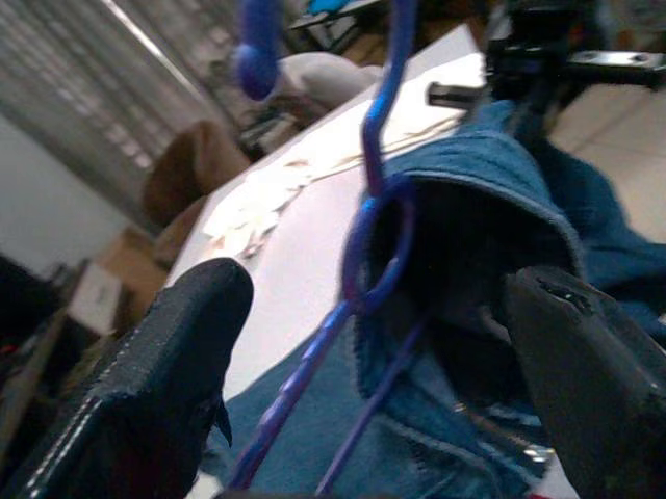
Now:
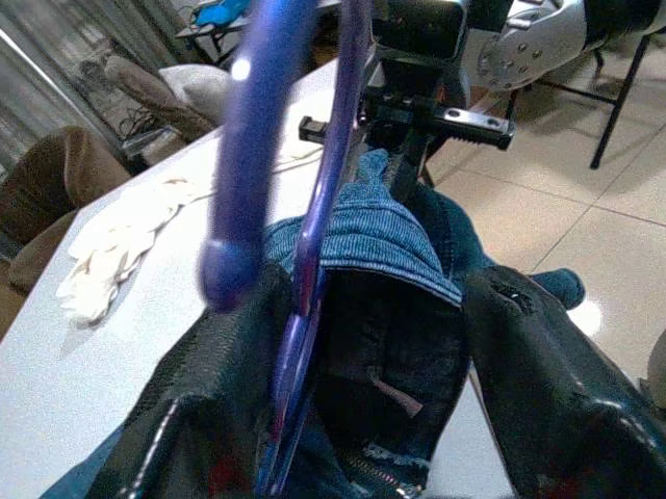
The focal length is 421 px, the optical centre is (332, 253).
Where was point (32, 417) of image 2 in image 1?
hidden
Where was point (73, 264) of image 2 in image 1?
[208, 241]
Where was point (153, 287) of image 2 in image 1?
[278, 261]
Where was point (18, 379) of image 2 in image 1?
hidden
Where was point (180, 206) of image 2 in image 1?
[301, 187]
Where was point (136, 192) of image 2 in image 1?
[261, 175]
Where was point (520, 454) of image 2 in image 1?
on the gripper
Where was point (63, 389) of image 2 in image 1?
hidden
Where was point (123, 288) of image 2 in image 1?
[252, 261]
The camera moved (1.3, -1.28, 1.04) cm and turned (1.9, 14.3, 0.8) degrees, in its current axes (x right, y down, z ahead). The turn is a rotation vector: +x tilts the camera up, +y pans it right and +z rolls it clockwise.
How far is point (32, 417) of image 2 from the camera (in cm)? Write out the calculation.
Match in image 1: hidden, so can't triangulate
Estimated depth ≈ 51.9 cm
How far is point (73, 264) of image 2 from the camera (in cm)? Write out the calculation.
Match in image 1: (208, 241)
Lens distortion: small
With the camera's turn undone = (208, 241) rotated by (-1.9, -14.3, -0.8) degrees = (82, 257)
Parallax in x = 82 - 73 = 9 px, too small to triangulate
Estimated depth ≈ 78.8 cm
